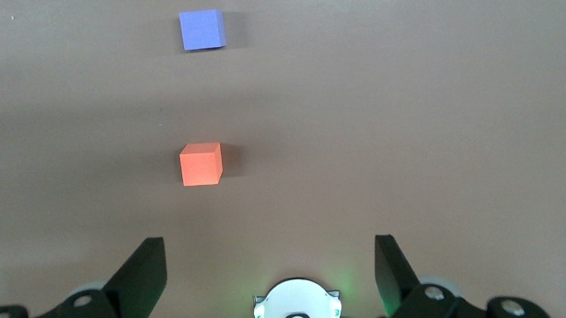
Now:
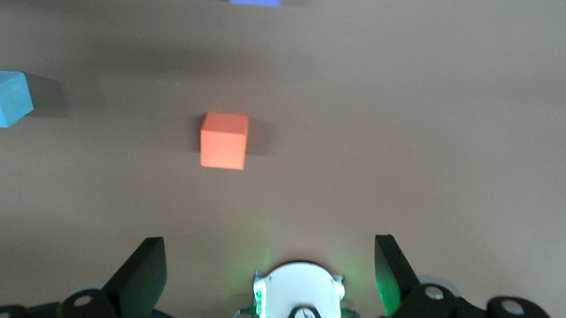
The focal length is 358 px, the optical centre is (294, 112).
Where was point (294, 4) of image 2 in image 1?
[238, 46]
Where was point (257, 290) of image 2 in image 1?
[257, 316]
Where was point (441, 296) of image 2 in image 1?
on the gripper
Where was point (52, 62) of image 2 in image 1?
[66, 123]
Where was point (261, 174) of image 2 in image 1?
[241, 193]
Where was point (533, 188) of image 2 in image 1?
[485, 170]
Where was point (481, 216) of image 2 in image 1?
[448, 206]
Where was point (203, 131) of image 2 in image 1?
[182, 155]
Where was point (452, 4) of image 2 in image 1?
[357, 25]
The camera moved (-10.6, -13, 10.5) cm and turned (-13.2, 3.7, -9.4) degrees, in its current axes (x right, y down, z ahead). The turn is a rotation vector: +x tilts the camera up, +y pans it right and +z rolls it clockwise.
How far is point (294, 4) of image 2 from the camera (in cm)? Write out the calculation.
Same point in image 1: (238, 46)
Lens distortion: small
With the camera's turn undone = (238, 46) rotated by (13.2, -3.7, 9.4) degrees = (229, -57)
Parallax in x = 229 - 294 = -65 px
Pixels from centre = 229 - 294 = -65 px
Depth = (focal length · move right - pixels from centre · move ahead) / parallax = (358 · (-10.6) - (-65) · 10.5) / (-65) = (-3794.8 - (-682.5)) / (-65) = -3112.3 / (-65) = 47.9 cm
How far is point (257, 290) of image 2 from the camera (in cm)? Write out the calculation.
Same point in image 1: (257, 316)
Lens distortion: small
With the camera's turn undone = (257, 316) rotated by (13.2, -3.7, 9.4) degrees = (214, 210)
Parallax in y = 210 - 290 = -80 px
Pixels from centre = 210 - 112 = 98 px
Depth = (focal length · move down - pixels from centre · move ahead) / parallax = (358 · (-13) - 98 · 10.5) / (-80) = (-4654 - 1029) / (-80) = -5683 / (-80) = 71.0 cm
